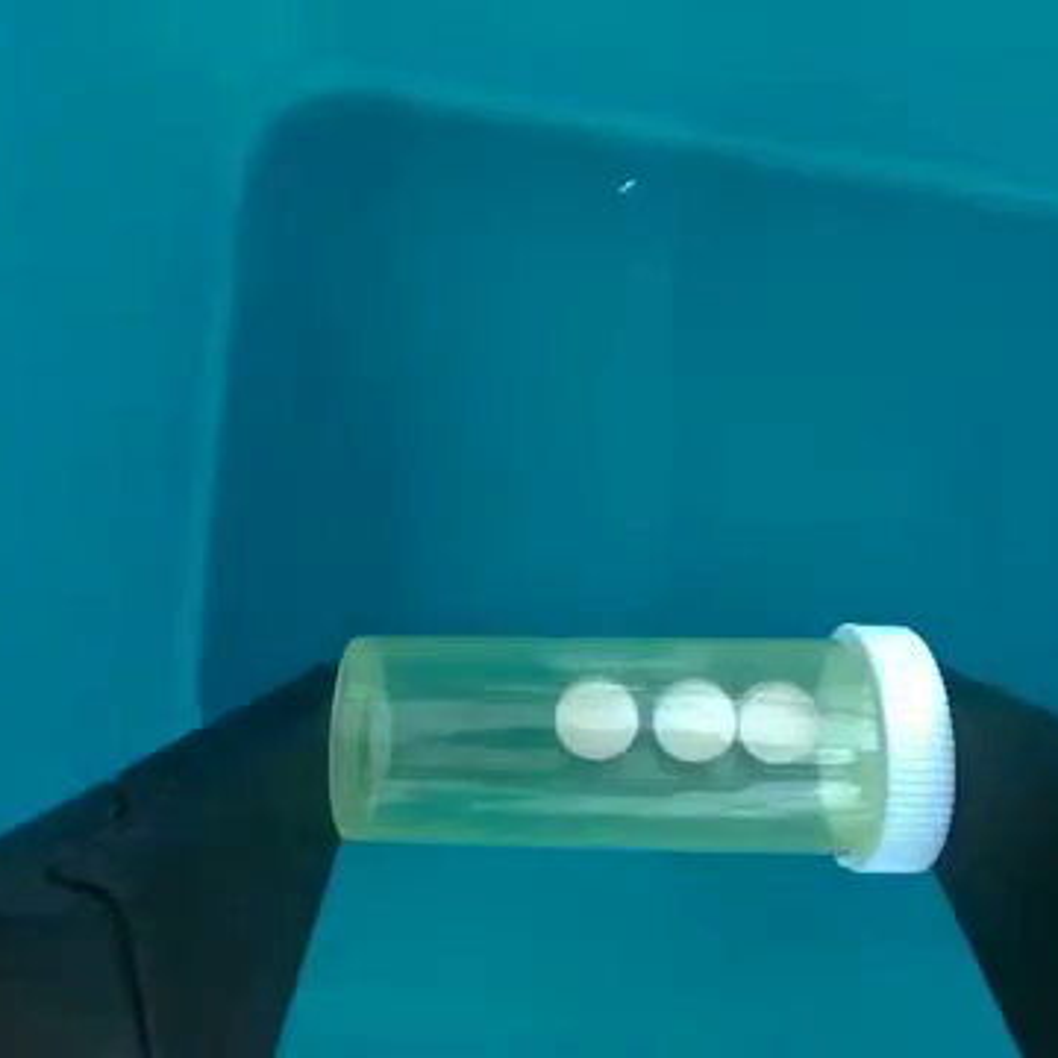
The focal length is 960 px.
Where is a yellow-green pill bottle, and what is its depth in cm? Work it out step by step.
Pixel: (621, 745)
Edge pixels: (637, 847), (649, 642)
Size in pixels = √((649 - 637)² + (847 - 642)²) = 205 px
Real size ≈ 2.1 cm
Depth = focal length × real size / size in pixels = 960 × 2.1 / 205 = 9.8 cm
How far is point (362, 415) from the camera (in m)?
0.15
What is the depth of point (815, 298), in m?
0.15
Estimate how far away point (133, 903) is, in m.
0.06
